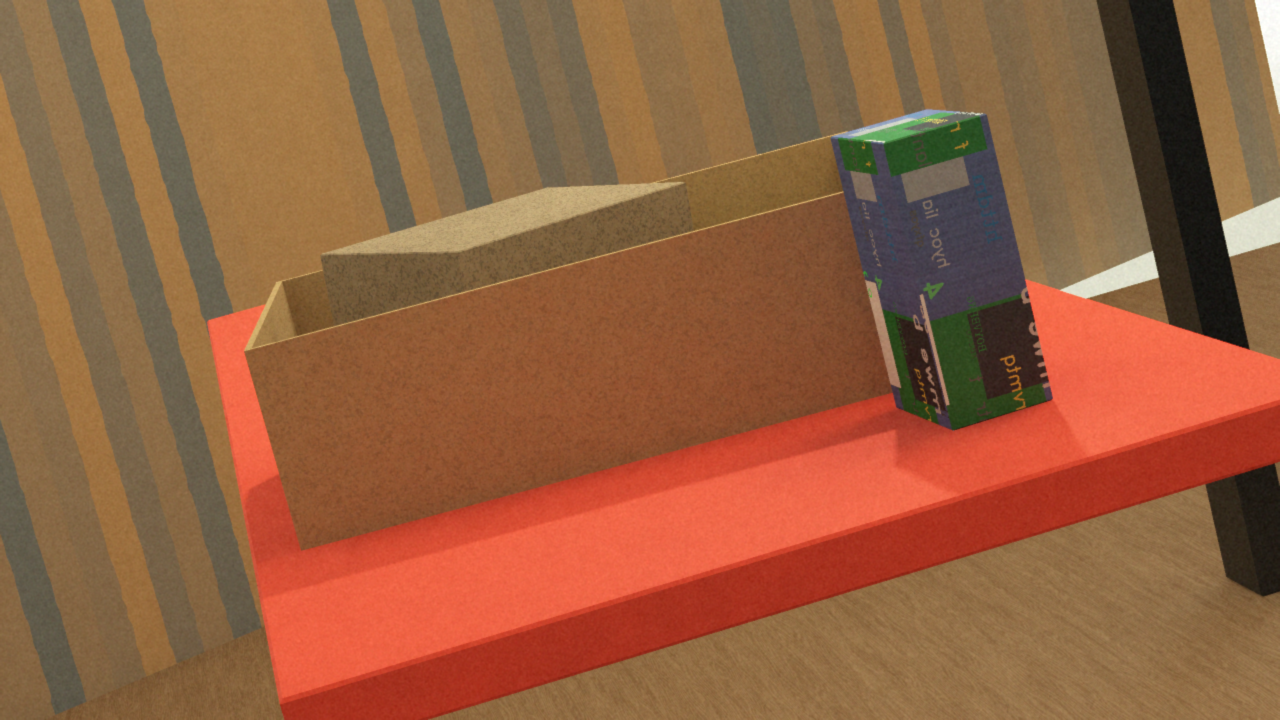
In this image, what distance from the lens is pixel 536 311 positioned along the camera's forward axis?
5.034 ft

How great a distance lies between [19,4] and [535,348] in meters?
3.618

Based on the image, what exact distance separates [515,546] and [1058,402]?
11.69 inches

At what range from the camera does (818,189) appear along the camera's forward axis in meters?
1.834

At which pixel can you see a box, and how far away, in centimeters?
(942, 267), 141.3 centimeters

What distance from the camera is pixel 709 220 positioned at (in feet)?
6.010

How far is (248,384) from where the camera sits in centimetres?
222.9

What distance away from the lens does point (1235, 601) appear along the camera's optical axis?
3.869 metres

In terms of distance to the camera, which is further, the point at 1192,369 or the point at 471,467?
the point at 471,467

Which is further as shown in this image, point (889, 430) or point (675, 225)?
point (675, 225)

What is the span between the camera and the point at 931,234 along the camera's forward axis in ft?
4.623

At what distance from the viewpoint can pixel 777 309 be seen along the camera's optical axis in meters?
1.544

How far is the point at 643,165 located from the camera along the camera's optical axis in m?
5.764

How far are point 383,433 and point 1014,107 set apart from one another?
502.2cm

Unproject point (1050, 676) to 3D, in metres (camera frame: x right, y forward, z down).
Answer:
(0.571, 3.755, 0.441)

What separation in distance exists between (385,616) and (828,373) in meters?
0.335

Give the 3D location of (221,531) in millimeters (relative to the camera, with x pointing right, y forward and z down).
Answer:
(-801, 5165, 328)

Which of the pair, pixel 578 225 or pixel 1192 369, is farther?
pixel 578 225
